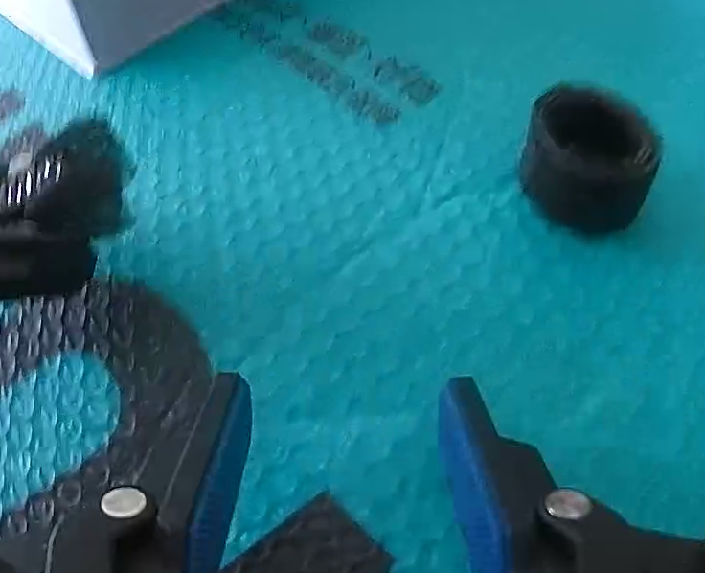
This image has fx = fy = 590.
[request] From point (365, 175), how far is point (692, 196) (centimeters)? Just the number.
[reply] 11.3
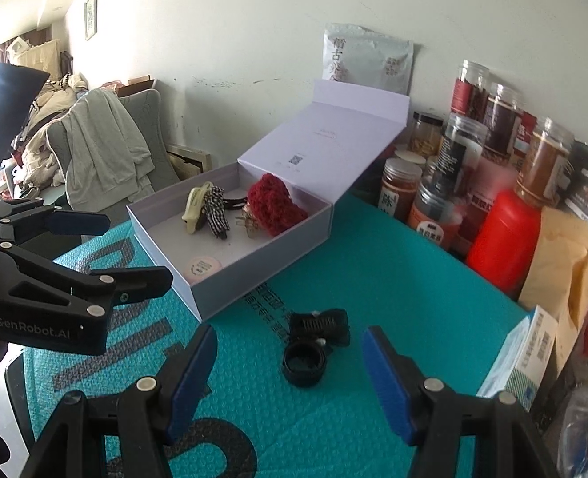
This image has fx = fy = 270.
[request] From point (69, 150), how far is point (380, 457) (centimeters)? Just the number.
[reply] 107.7
